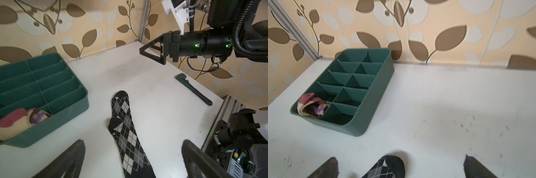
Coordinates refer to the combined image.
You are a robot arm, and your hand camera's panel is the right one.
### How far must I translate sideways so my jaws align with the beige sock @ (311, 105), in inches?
Roughly 10.3 in left.

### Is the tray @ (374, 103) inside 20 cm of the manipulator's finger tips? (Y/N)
N

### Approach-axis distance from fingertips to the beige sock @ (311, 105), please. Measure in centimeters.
25.9 cm.

